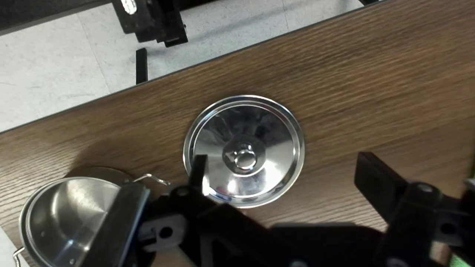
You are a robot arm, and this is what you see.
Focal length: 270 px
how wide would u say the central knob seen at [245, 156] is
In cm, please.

About 1.8 cm, judging by the image.

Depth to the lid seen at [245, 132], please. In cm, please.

I'd say 21.6 cm.

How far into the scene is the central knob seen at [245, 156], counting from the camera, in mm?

It's about 222 mm away.

